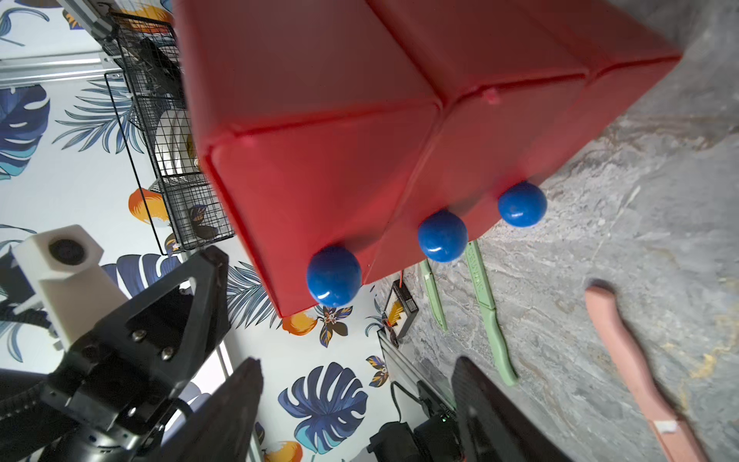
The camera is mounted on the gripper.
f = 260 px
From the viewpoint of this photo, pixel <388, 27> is 93mm away.
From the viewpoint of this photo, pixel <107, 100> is 528mm away.
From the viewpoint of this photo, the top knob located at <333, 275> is 132mm away.
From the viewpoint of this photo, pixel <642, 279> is 169mm away.
